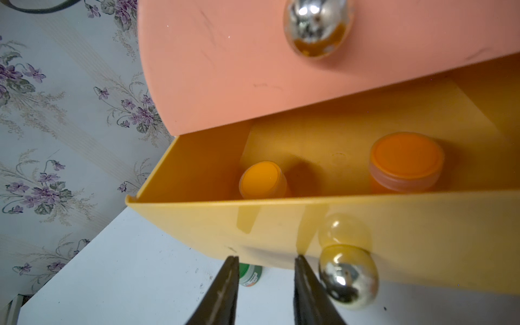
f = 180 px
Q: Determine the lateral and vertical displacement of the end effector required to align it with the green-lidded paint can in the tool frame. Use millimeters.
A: left by 14 mm / down by 103 mm
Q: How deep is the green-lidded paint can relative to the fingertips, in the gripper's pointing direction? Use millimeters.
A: 66 mm
